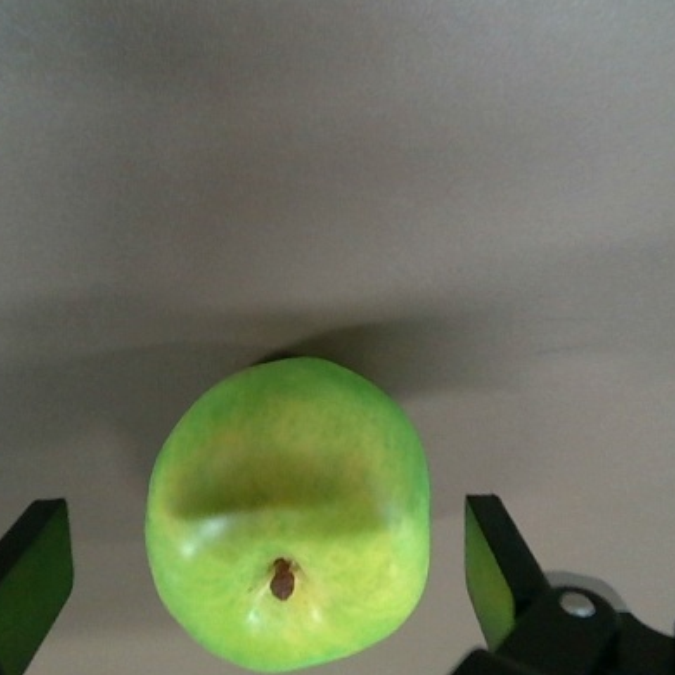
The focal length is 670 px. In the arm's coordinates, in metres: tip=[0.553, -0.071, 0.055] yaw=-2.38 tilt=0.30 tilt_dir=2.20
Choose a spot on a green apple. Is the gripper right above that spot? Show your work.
Green apple: at (291, 514)
Spot straight below the gripper: (268, 509)
Offset right in the picture ≈ 0.006 m
Offset up in the picture ≈ -0.001 m
Picture right, in the arm's axes = (cos(yaw), sin(yaw)) = (cos(-2.38), sin(-2.38)) = (-0.724, -0.690)
Picture up, in the arm's axes = (-sin(yaw), cos(yaw)) = (0.690, -0.724)
Move = offset right * picture right + offset up * picture up = 0.006 * (-0.724, -0.690) + (-0.001) * (0.690, -0.724) = (-0.005, -0.003) m
Goal = tip + move = (0.553, -0.071) + (-0.005, -0.003) = (0.548, -0.074) m
Distance to move = sqrt((-0.005)^2 + (-0.003)^2) = 0.006 m
Lined up (within 0.02 m)? 0.006 < 0.02, so yes
